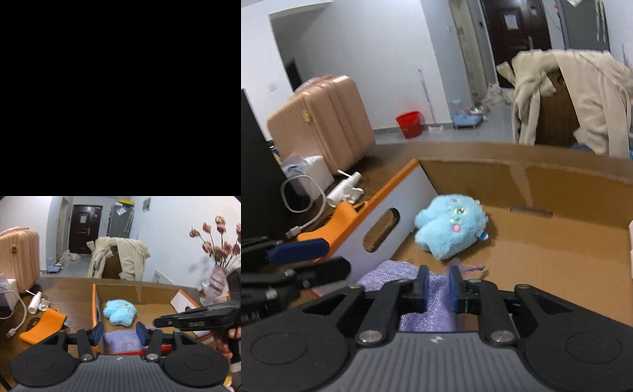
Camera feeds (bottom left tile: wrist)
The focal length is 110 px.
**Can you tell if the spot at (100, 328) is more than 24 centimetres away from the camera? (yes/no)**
no

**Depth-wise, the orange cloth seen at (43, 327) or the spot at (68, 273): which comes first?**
the orange cloth seen at (43, 327)

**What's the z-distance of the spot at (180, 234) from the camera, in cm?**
96.6 centimetres

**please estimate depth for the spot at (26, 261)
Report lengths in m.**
0.268 metres

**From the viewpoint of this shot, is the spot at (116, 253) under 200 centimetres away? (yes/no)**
yes

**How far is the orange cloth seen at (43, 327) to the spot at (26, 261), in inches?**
9.5 inches

